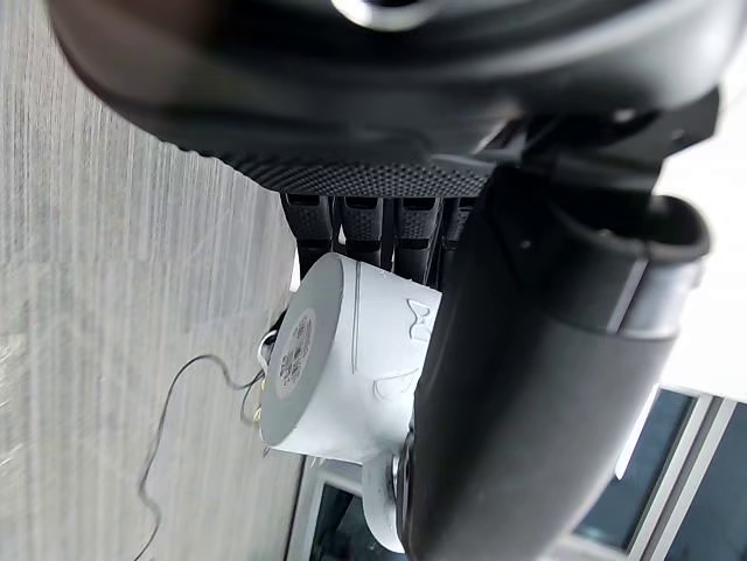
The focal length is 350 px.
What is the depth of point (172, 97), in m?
0.048
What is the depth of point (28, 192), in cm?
61.3
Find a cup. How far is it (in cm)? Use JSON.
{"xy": [342, 364], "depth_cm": 9.9}
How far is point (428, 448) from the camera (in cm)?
6.3
